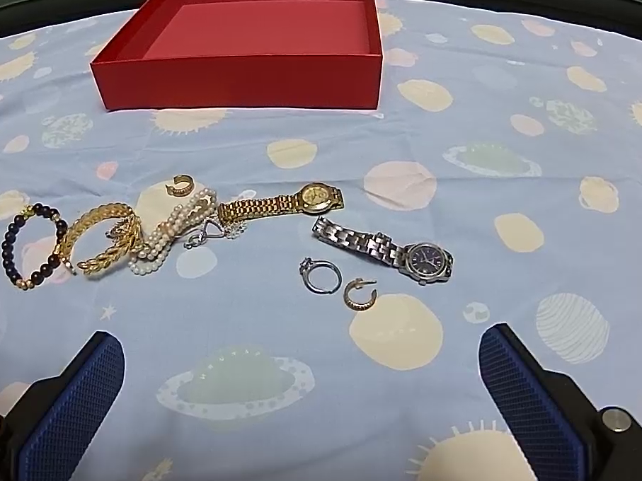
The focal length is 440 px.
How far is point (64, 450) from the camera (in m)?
0.07
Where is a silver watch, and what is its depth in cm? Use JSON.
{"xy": [425, 262], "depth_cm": 23.5}
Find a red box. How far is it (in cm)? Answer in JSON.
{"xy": [255, 36], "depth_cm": 43.6}
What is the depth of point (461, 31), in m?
0.44
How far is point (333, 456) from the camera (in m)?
0.17
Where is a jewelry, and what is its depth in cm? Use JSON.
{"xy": [51, 214], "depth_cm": 27.6}
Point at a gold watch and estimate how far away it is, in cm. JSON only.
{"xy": [315, 199], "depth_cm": 27.3}
